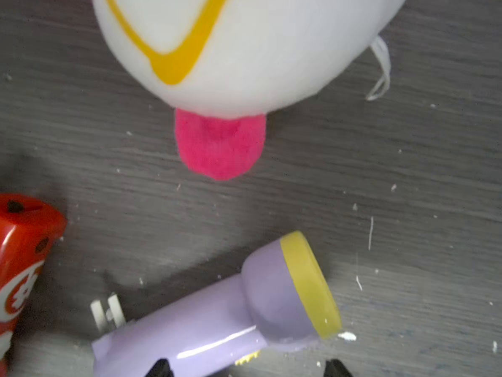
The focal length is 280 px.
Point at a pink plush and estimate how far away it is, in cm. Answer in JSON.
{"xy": [219, 146], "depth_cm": 10.7}
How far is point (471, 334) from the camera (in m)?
0.154
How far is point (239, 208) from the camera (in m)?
0.152
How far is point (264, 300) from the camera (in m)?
0.122
